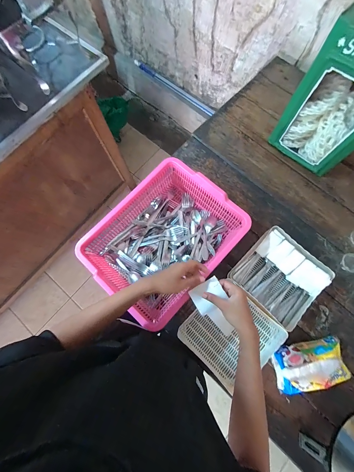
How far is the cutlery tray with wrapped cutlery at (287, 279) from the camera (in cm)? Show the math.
Endpoints: (251, 248), (312, 303)
Physical size ≈ 24.0 cm
Size in the image = √((312 - 251)² + (303 - 248)²) = 82 px
Focal length ≈ 200 px
Distance from the camera = focal length · physical size / size in the image = 200 · 24.0 / 82 = 58.5 cm
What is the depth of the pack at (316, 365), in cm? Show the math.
Endpoints: (277, 386), (350, 371)
Physical size ≈ 19.7 cm
Size in the image = √((350 - 277)² + (386 - 371)²) = 75 px
Distance from the camera = focal length · physical size / size in the image = 200 · 19.7 / 75 = 52.5 cm
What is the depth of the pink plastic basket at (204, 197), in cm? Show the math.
Endpoints: (215, 183), (109, 295)
Physical size ≈ 44.7 cm
Size in the image = √((215 - 109)² + (295 - 183)²) = 154 px
Distance from the camera = focal length · physical size / size in the image = 200 · 44.7 / 154 = 58.1 cm
